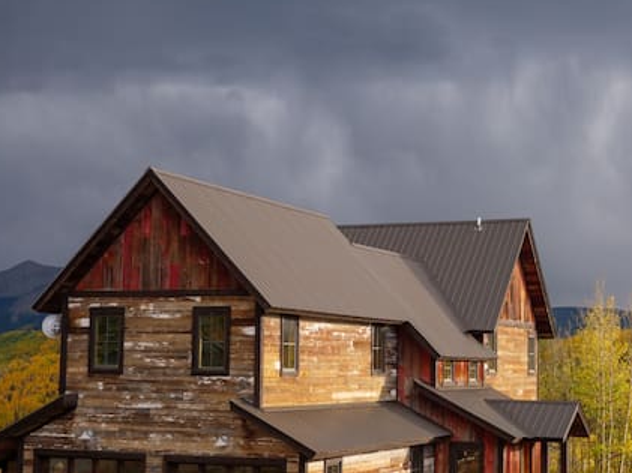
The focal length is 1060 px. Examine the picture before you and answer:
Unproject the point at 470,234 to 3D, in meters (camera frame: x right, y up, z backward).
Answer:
(5.94, 0.06, -40.39)

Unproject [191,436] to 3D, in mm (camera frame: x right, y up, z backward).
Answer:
(-2904, -4663, -24787)

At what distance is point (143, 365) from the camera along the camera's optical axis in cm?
2561

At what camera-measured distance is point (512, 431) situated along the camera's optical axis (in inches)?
1188

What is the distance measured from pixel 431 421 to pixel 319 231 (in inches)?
265

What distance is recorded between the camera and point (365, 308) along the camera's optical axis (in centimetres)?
2944

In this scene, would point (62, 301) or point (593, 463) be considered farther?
point (593, 463)

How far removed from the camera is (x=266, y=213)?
29919 mm

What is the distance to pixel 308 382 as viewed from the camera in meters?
26.5

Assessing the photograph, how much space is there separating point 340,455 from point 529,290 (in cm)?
1931

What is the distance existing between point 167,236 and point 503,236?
17499mm

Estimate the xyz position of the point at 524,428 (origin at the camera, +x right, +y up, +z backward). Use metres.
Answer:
(6.27, -5.78, -31.44)

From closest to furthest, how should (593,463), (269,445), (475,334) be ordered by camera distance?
(269,445) → (475,334) → (593,463)

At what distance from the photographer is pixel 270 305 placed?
78.9 feet

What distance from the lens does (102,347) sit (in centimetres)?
2624

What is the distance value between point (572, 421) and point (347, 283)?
8.30 m

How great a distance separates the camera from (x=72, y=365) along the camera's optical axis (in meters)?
26.5

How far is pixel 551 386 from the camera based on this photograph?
5473 centimetres

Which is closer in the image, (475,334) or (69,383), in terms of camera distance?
(69,383)

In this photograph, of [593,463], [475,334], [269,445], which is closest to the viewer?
[269,445]

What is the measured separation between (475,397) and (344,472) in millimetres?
9373

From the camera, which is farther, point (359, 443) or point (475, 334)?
point (475, 334)

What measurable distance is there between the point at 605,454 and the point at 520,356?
11076mm
